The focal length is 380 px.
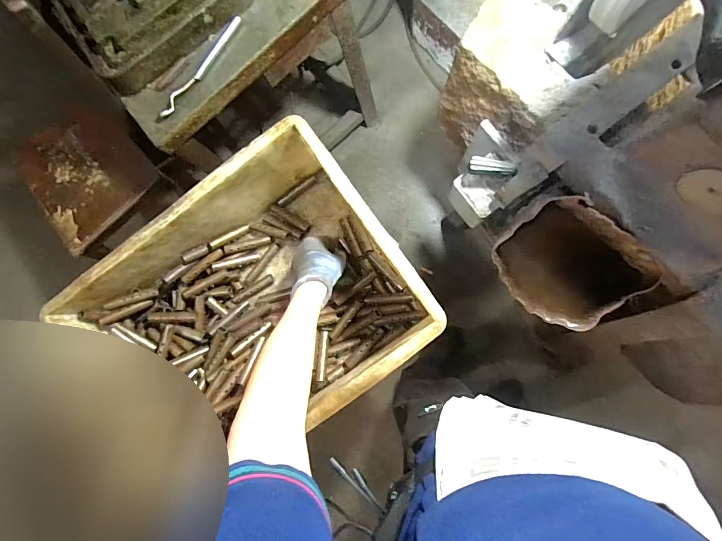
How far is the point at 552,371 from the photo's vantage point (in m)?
1.226

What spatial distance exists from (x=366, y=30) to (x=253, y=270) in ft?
3.887

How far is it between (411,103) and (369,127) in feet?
0.546

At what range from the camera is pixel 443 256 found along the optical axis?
1258 mm

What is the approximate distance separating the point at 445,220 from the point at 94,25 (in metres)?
1.008

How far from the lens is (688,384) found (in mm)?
742

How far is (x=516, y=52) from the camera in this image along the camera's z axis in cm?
65.3

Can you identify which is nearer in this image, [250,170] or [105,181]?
[250,170]

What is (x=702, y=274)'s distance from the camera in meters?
0.483

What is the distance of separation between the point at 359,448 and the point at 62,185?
119.5cm

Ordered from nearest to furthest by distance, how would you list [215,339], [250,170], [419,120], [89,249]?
[250,170] → [215,339] → [89,249] → [419,120]

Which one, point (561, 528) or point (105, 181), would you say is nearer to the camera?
point (561, 528)

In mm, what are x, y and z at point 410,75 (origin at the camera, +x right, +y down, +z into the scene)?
(177, -693, 1332)

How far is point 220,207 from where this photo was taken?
57.2 centimetres

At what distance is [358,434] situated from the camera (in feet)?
4.233

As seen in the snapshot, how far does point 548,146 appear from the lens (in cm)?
53.9

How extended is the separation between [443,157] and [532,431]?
0.973m

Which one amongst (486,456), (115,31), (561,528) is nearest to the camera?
(561,528)

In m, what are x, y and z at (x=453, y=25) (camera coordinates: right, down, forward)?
(0.261, -0.696, 1.061)

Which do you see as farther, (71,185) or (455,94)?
(71,185)

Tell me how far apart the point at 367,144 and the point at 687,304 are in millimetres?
1053

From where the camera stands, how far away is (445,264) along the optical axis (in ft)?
4.117

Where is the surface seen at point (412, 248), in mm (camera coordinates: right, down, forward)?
(176, -76, 1284)
